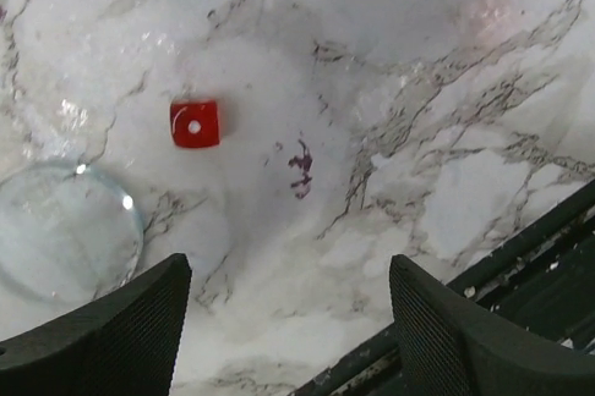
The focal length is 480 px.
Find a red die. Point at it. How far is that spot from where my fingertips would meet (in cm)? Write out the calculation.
Where the fingertips would meet: pixel (288, 266), depth ≈ 14.9 cm
Red die: pixel (192, 119), depth ≈ 17.8 cm
Forward = object depth - fingertip depth = 17.8 - 14.9 = 2.9 cm
Right of the fingertips ≈ -3.7 cm
Down from the fingertips ≈ -5.1 cm
Total distance = √(forward² + right² + down²) = √(2.9² + (-3.7)² + (-5.1)²) = 6.9 cm
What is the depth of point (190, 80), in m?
0.189
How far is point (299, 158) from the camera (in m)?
0.205
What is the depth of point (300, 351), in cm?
23.6
